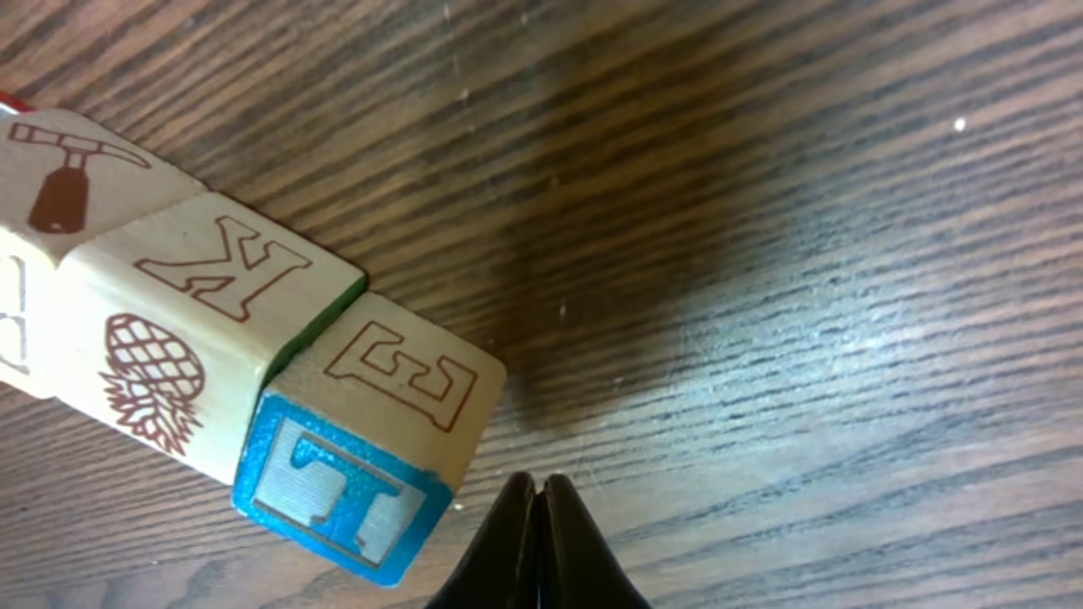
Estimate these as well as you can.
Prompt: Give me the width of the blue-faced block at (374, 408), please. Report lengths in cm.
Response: 3.0cm

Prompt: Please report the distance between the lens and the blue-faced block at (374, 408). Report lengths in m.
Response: 0.082m

